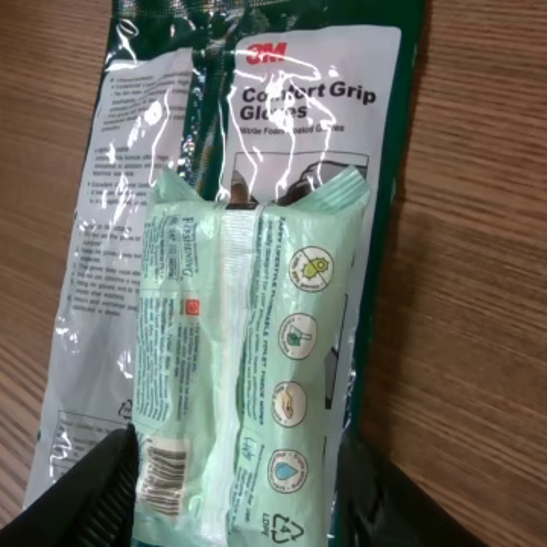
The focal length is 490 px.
Question: Project the fingertip-to-green packet at 222,418 vector onto the approach axis: how long is it?
Answer: Roughly 5.5 centimetres.

Question: distance left right from fingers to the green packet at 222,418?
Answer: Roughly 0.5 centimetres left for the green packet at 222,418.

